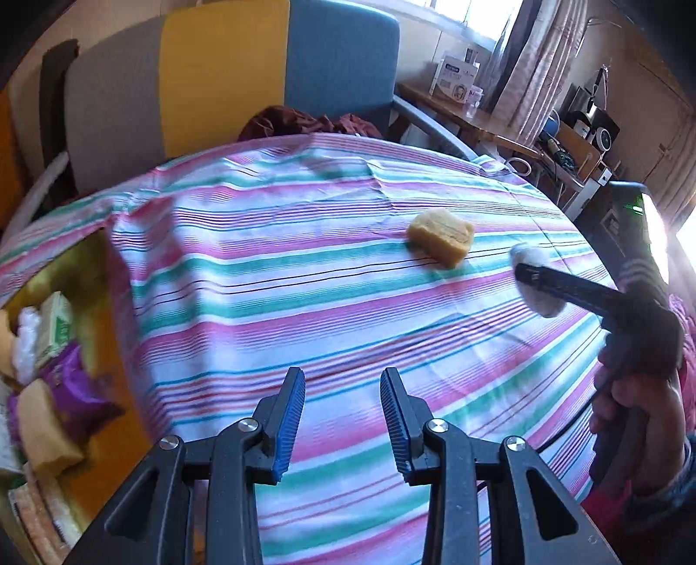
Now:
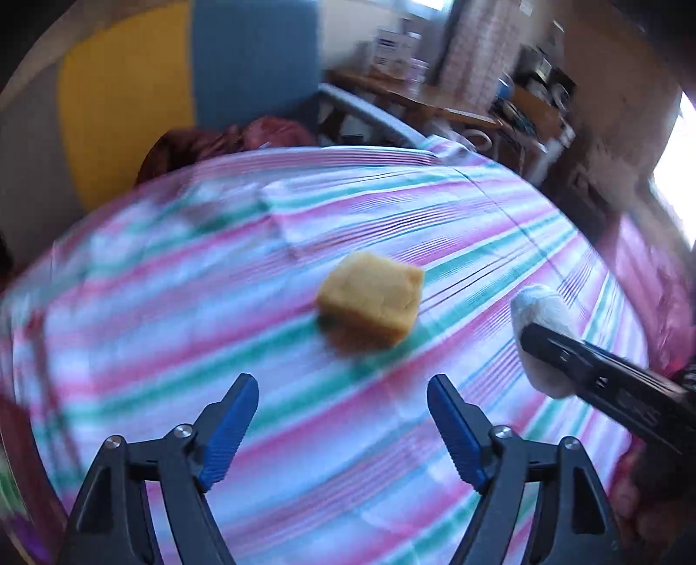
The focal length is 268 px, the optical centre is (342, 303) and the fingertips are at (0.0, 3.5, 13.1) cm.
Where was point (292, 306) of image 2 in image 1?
[390, 231]
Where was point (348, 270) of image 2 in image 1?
[429, 215]
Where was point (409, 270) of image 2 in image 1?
[467, 223]
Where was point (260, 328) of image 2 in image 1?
[369, 239]
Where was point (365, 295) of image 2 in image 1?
[440, 229]
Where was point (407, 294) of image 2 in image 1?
[465, 236]
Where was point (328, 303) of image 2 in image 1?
[417, 230]
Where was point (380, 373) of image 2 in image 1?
[445, 281]
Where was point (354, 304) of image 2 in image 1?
[433, 232]
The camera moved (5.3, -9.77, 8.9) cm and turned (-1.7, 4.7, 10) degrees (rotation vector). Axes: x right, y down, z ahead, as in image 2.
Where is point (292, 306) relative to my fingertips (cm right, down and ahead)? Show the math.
In image 1: (390, 231)
Lens distortion: small
Corrected for the turn = (390, 231) rotated by (1.7, -4.7, -10) degrees = (354, 218)
Disparity in y = 218 - 306 = -88 px
Pixels from centre = 218 - 303 = -85 px
Depth = (focal length · move down - pixels from centre · move ahead) / disparity = (268 · (-9.77) - (-85) · 8.9) / (-88) = (-2618.36 - (-756.5)) / (-88) = -1861.86 / (-88) = 21.2 cm
Right of the camera = (x - centre x) · depth / focal length = (292 - 342) · 21.2 / 268 = -4.0 cm
Down from the camera = (y - centre y) · depth / focal length = (306 - 303) · 21.2 / 268 = 0.2 cm
From the fingertips = (right, down, depth) - fingertips = (-4.0, 0.2, 21.2) - (0.0, 3.5, 13.1) = (-4.0, -3.3, 8.1) cm
Is that point where the fingertips would close? no
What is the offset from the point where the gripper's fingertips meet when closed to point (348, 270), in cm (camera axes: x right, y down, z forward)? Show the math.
In image 1: (429, 215)
Lens distortion: too large to triangulate
Depth ≈ 19.3 cm
Right of the camera = (x - centre x) · depth / focal length = (348 - 342) · 19.3 / 268 = 0.4 cm
Down from the camera = (y - centre y) · depth / focal length = (270 - 303) · 19.3 / 268 = -2.4 cm
From the fingertips = (right, down, depth) - fingertips = (0.4, -2.4, 19.3) - (0.0, 3.5, 13.1) = (0.4, -5.9, 6.2) cm
Is that point where the fingertips would close? no
